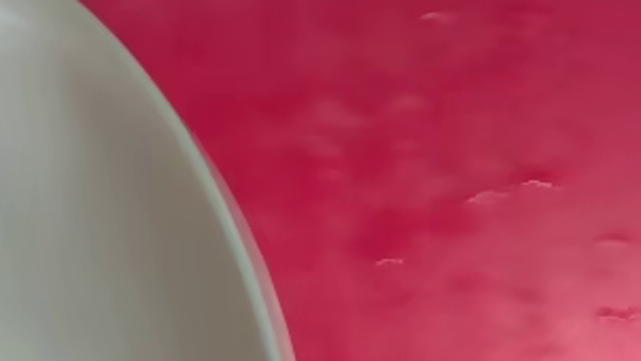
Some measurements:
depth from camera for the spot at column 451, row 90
17.0 centimeters
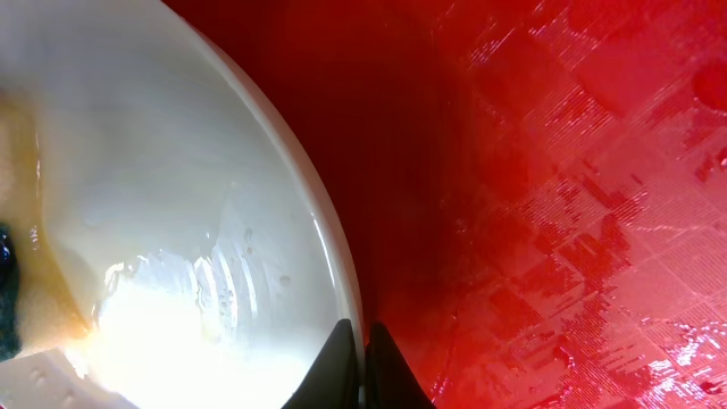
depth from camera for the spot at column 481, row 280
8.7 centimeters
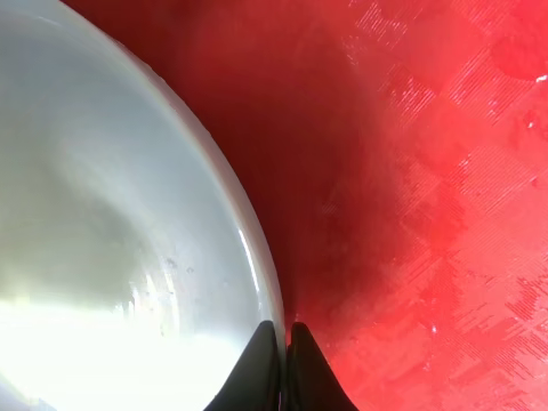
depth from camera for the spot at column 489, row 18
6.6 centimeters
